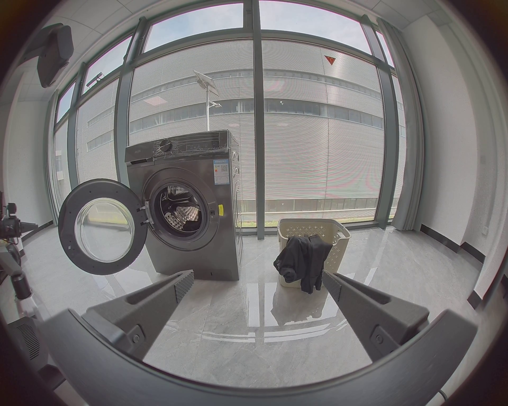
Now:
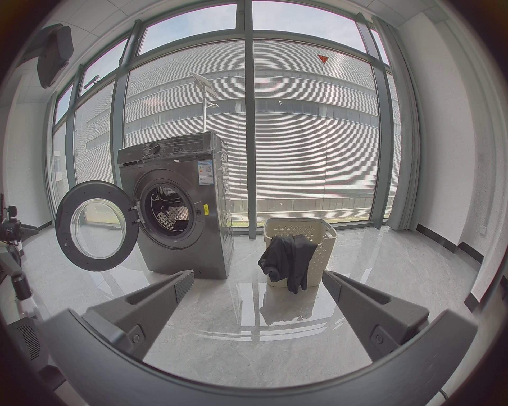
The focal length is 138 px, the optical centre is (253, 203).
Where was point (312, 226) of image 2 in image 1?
[324, 227]
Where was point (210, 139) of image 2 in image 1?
[226, 137]
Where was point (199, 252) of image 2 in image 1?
[212, 253]
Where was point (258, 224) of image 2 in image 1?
[266, 224]
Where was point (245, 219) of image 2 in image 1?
[252, 219]
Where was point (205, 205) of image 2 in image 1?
[220, 206]
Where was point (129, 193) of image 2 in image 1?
[137, 192]
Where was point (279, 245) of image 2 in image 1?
[296, 245]
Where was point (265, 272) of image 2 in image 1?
[281, 273]
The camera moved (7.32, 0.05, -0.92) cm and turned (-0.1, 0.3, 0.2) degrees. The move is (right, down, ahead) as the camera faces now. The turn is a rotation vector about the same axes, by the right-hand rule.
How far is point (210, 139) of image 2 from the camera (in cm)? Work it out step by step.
Same point in image 1: (226, 137)
Lens distortion: too large to triangulate
Depth ≈ 55.2 cm
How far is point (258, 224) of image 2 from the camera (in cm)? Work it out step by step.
Same point in image 1: (266, 224)
Lens distortion: small
Corrected for the turn = (266, 224) rotated by (0.1, -0.3, -0.2) degrees = (265, 224)
Parallax in x = 265 - 258 = 7 px, too small to triangulate
Depth ≈ 138.5 cm
